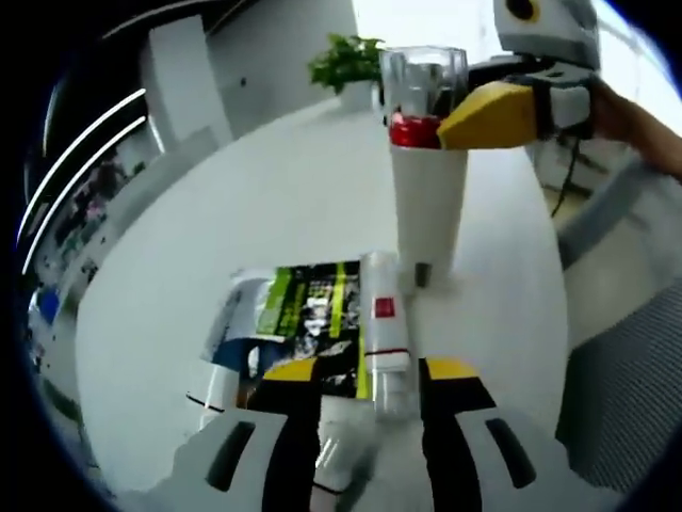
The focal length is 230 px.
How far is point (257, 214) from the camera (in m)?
0.304
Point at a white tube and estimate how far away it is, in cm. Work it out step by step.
Pixel: (384, 320)
Edges: (364, 339), (407, 331)
Size in pixels = √((407 - 364)² + (339 - 331)²) = 44 px
Real size ≈ 2.7 cm
Depth = focal length · real size / size in pixels = 230 · 2.7 / 44 = 14.1 cm
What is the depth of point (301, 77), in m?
1.769
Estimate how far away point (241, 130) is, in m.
2.468
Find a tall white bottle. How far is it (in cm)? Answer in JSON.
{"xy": [427, 208], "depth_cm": 11.0}
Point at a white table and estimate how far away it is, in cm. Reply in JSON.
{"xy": [203, 225], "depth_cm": 32.4}
